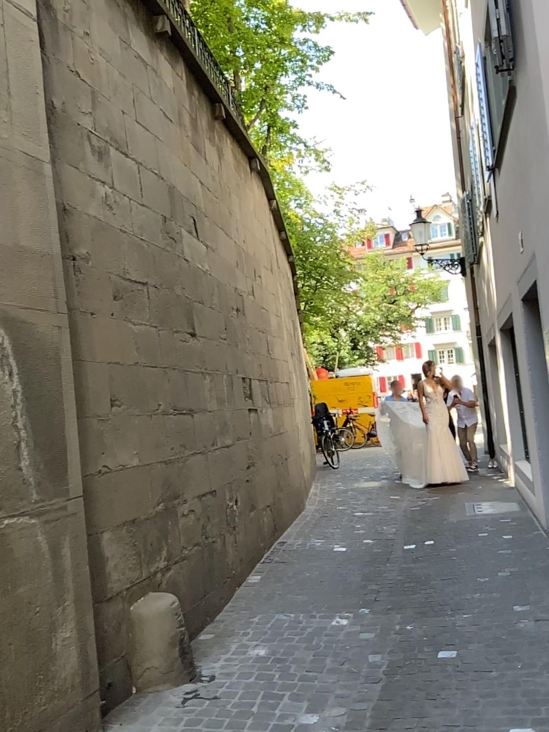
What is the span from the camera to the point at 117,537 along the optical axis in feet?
14.7

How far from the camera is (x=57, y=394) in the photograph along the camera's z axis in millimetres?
3836

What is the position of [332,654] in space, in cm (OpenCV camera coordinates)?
(33, 165, 468)

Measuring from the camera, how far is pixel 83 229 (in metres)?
4.51

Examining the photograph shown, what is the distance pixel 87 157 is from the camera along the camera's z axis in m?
4.75

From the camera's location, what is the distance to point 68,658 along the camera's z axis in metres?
3.72

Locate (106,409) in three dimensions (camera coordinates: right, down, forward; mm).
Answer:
(-928, 239, 4479)

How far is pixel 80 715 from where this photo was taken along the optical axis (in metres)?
3.75

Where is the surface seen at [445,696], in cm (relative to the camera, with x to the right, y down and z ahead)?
(82, 158, 394)

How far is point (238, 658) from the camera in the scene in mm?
4782

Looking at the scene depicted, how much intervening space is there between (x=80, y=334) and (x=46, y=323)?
0.46 meters

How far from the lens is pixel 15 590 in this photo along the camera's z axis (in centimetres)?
335

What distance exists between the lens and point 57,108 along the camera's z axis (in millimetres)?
4385
